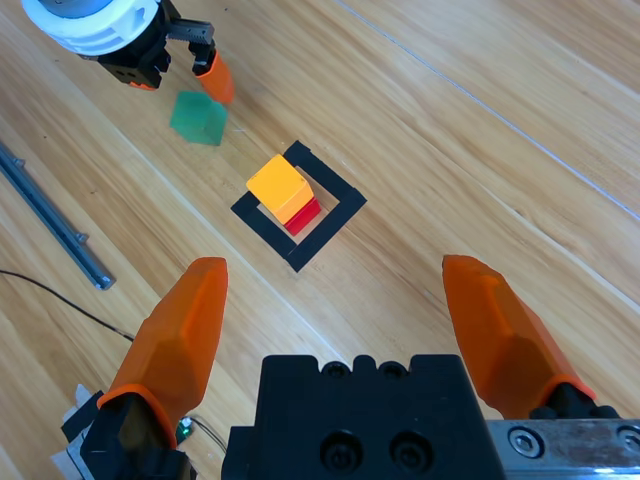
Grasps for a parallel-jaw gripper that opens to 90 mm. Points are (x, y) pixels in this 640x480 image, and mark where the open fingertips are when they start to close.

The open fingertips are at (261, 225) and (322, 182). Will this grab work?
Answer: Yes

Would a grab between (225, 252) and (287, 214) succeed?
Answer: No

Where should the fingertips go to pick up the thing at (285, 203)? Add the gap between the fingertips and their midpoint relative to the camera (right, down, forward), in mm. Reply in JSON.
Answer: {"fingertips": [[260, 218], [308, 172]], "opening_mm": 61, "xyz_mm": [-32, -48, 358]}

